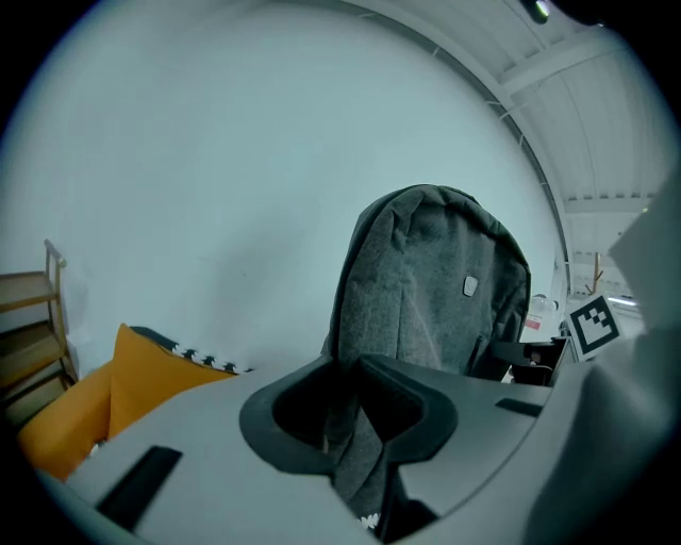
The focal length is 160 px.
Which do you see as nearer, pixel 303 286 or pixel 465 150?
pixel 303 286

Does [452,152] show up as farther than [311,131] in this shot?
Yes

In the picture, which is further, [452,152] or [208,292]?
[452,152]

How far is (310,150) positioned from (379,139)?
0.814ft

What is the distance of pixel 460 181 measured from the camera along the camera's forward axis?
22.23 inches

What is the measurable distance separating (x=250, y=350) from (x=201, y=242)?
333mm

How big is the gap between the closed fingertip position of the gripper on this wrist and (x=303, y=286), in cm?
34.3

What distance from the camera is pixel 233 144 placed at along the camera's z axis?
33.8 cm

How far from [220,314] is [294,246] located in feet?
0.922

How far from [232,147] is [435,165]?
2.369 feet

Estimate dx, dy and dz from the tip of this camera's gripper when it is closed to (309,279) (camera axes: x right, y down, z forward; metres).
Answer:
(-0.104, -0.040, 0.324)

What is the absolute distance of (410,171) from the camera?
0.492 meters

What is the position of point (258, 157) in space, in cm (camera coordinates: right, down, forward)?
(-24.5, -33.5, 36.5)

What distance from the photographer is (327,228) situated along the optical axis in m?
0.436

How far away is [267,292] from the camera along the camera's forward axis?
40.6 cm

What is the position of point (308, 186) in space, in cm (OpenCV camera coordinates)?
(-10.1, -24.6, 41.1)

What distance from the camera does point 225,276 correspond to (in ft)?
1.218

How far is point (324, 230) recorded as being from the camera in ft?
1.424

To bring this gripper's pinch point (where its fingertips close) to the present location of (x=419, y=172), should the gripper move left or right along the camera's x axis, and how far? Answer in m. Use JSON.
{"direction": "right", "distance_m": 0.272}

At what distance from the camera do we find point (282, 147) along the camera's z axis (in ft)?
1.245

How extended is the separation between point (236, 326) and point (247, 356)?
9.6cm

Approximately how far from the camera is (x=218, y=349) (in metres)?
0.371

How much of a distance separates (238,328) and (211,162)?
1.598ft

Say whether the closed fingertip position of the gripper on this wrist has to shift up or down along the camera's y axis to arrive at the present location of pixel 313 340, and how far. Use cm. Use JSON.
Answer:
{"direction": "down", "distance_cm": 14.1}

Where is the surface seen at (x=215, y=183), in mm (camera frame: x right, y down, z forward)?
(-357, -253, 340)
